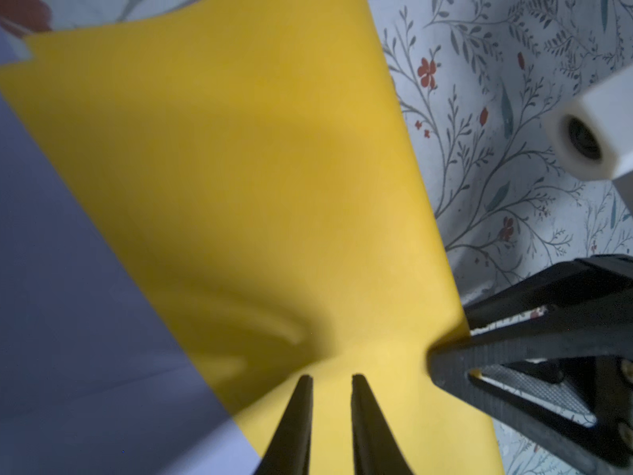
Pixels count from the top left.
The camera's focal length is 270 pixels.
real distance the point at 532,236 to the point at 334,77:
17.7 cm.
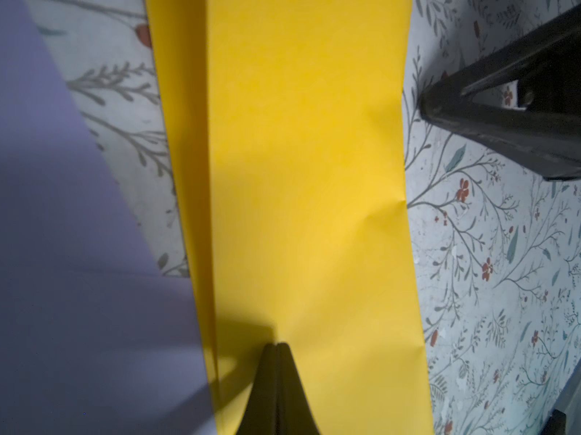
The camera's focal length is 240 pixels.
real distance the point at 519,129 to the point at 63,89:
16.4 cm.
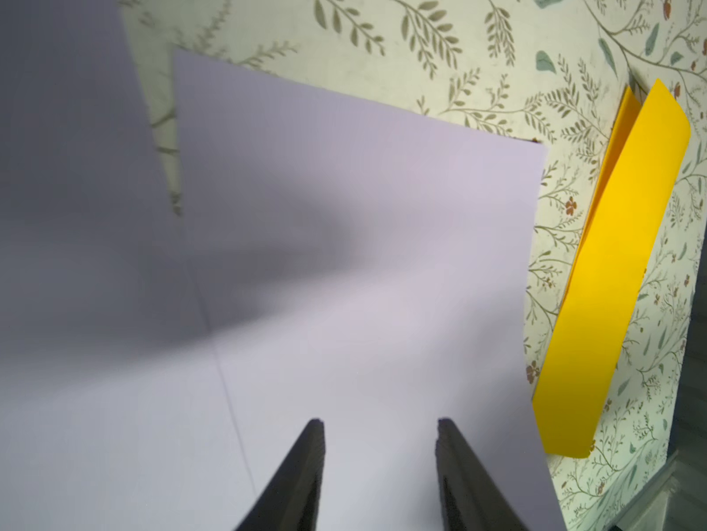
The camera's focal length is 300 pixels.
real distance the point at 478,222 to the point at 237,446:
16.6 cm.
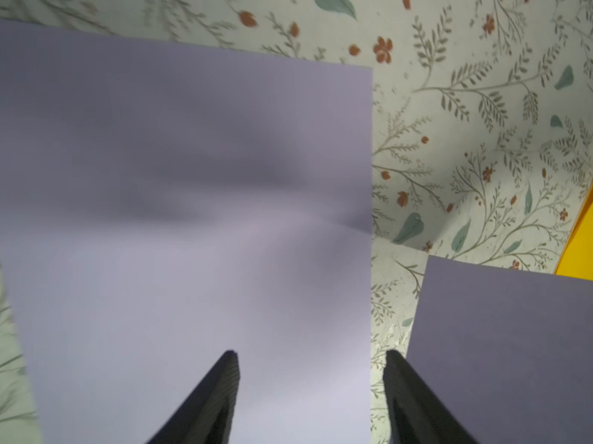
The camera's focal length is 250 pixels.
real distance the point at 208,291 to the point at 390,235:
13.9 cm.
